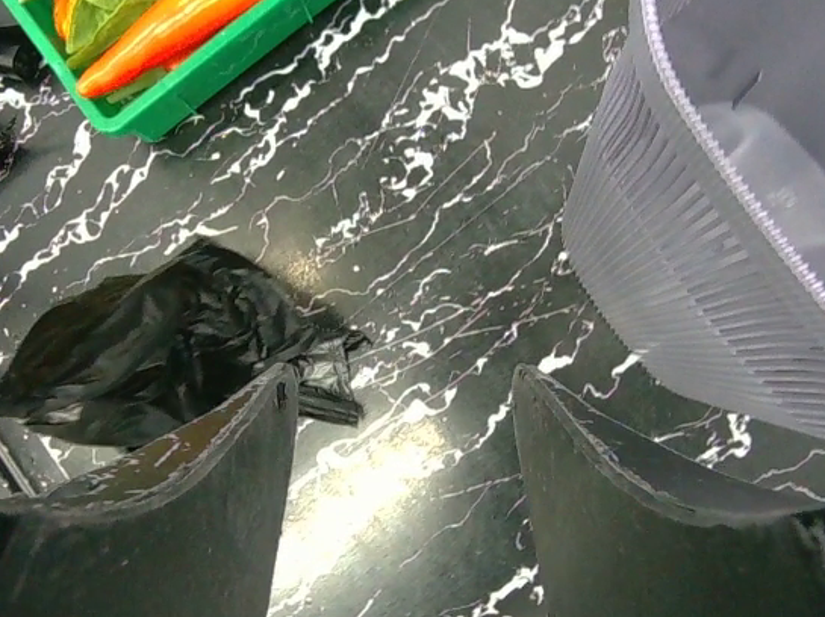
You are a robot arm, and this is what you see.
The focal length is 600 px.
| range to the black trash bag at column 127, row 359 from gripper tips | 170 mm. |
